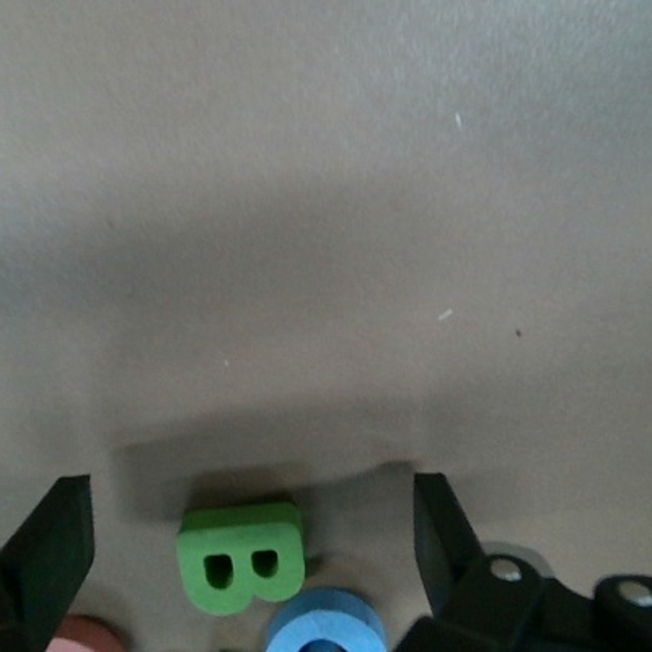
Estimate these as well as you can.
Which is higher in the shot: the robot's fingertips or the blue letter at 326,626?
the robot's fingertips

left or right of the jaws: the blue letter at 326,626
right

